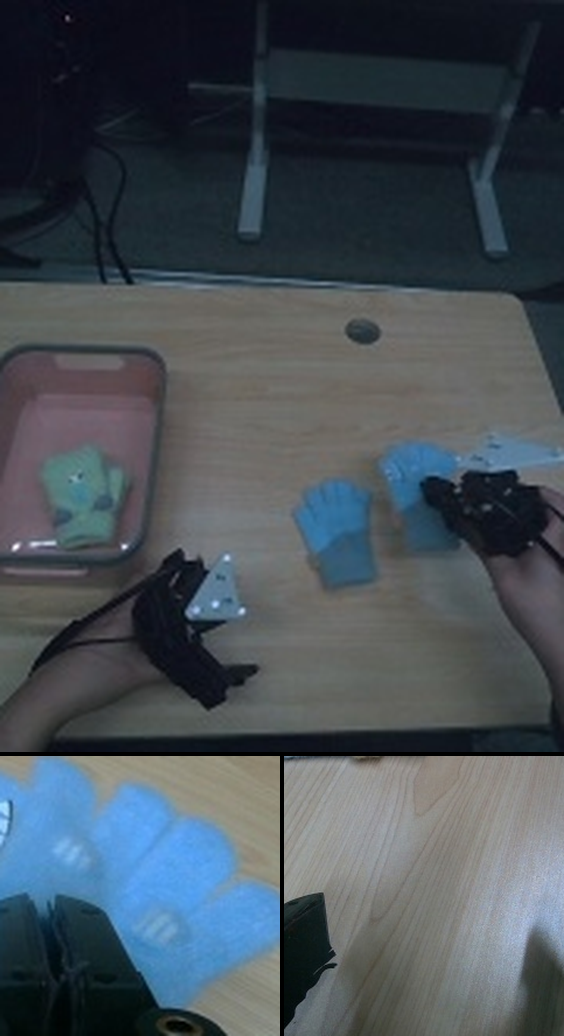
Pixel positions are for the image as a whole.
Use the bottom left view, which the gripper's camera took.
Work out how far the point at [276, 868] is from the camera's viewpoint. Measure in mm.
266 millimetres.
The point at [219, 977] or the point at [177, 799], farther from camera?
The point at [177, 799].
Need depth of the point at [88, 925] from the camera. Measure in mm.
102 millimetres.
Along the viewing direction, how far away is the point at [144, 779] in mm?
277 millimetres.
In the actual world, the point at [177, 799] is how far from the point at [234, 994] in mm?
100 millimetres.
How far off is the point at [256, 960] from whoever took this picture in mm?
237 millimetres.
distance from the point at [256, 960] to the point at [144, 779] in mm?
102 millimetres.
